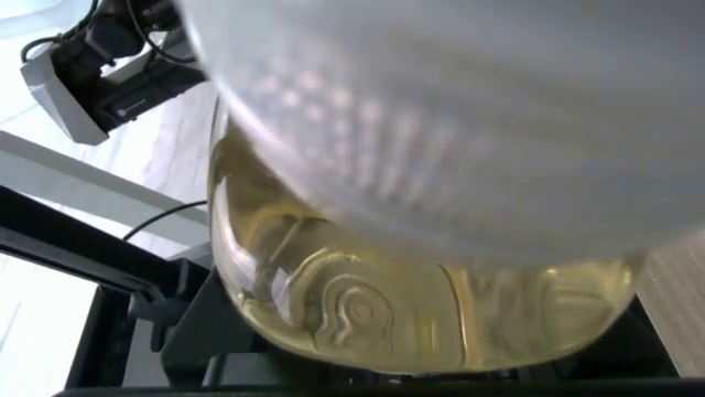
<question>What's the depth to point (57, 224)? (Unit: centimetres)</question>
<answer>24.2 cm</answer>
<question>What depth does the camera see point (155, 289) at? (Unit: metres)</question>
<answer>0.306 m</answer>
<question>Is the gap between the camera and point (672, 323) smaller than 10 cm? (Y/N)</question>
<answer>N</answer>
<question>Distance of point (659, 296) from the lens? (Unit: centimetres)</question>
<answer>26.8 cm</answer>
